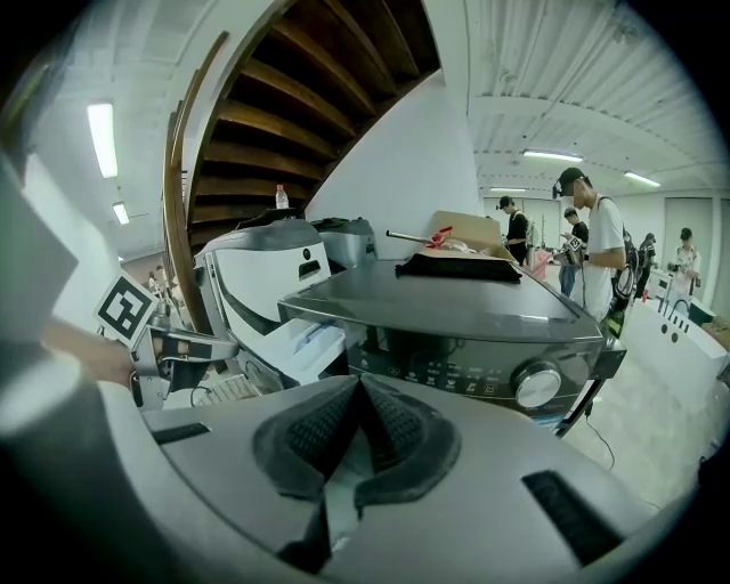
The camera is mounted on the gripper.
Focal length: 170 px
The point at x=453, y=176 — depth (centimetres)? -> 128.7 cm
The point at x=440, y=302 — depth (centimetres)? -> 28.0 cm
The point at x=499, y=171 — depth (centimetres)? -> 312.1 cm
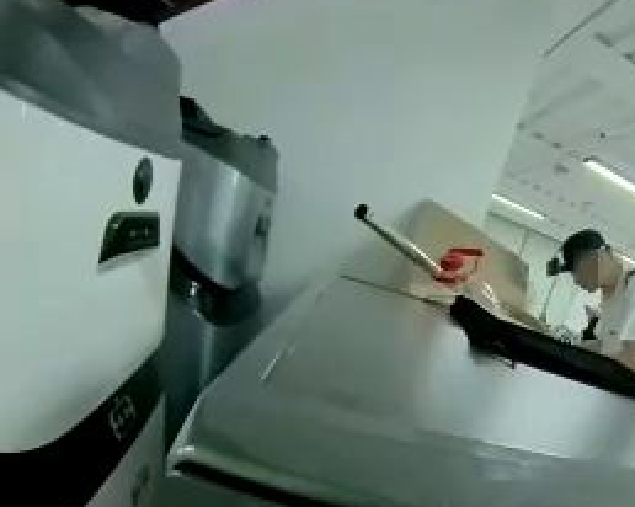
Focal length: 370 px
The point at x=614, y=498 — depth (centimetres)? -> 10.2 cm
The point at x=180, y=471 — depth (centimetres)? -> 10.5 cm
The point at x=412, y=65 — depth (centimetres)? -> 143.5 cm
